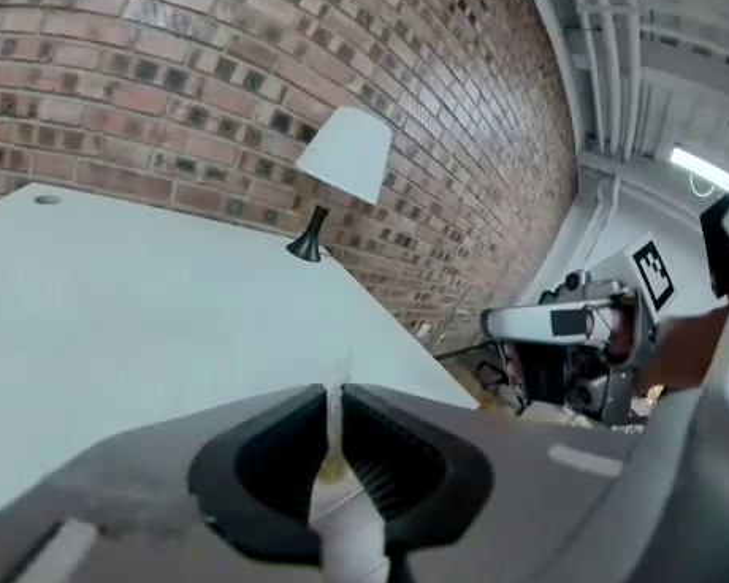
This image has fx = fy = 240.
camera distance: the surface at x=507, y=304 less than the white-shaded lamp @ x=344, y=160? Write 1 for yes and 0 for no.
0
I'm trying to tell which is farther from the camera, the surface at x=189, y=124 or the surface at x=335, y=97.
the surface at x=335, y=97
distance camera the surface at x=298, y=309
Round it.
15 in
what's the real distance the surface at x=206, y=132 to the white-shaded lamp @ x=344, y=160
Round it.
13 in
depth check: the surface at x=514, y=233 beyond the surface at x=206, y=132? Write 1 for yes and 0 for no.
1
the depth at the surface at x=484, y=278? Round it.
67 in
Distance from the surface at x=514, y=233 to the surface at x=298, y=309? Round it.
72 in
